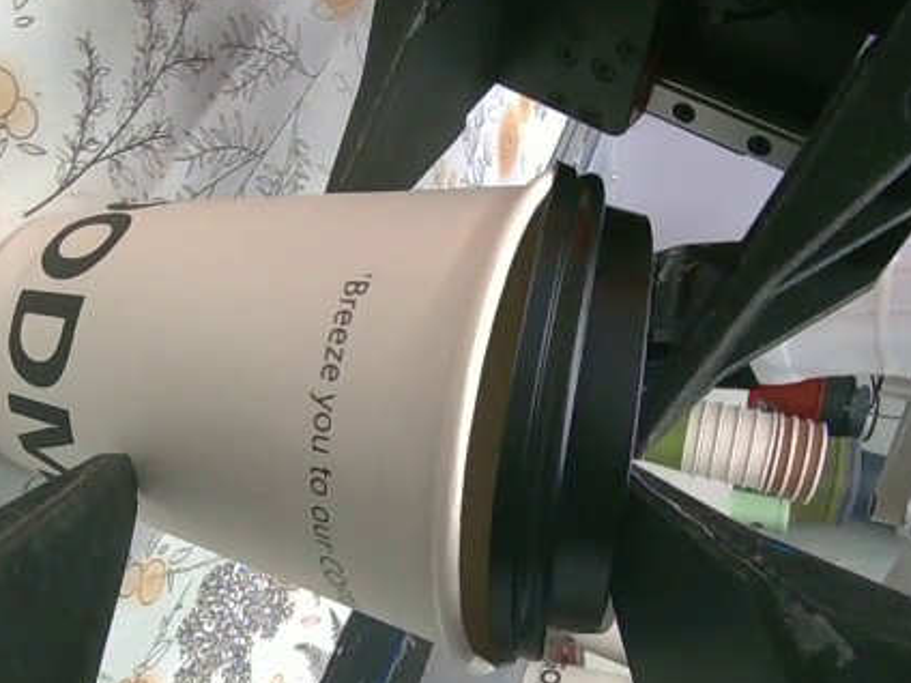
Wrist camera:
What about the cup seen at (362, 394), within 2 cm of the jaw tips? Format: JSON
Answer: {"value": false}
